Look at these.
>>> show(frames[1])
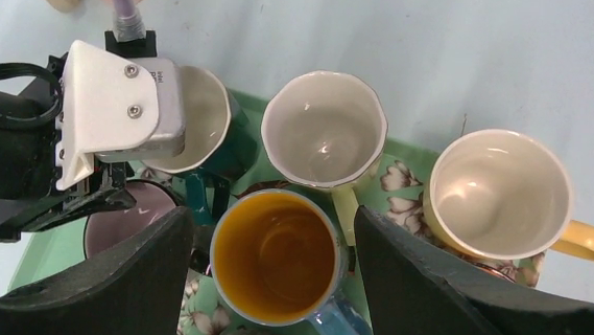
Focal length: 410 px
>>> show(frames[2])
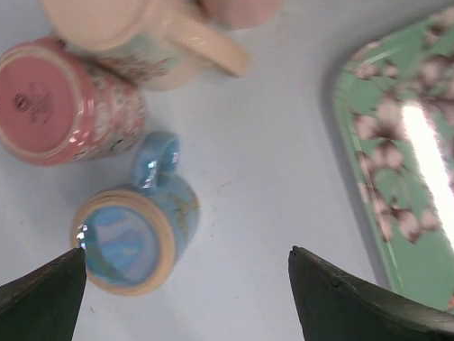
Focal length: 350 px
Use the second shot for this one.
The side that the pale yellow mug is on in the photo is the left.
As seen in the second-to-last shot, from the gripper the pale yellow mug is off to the right.
